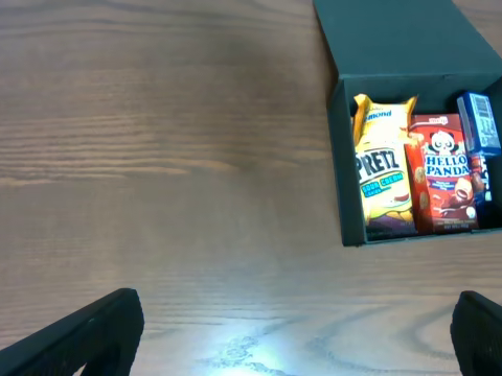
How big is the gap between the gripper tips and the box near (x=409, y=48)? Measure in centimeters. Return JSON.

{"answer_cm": 39.5}

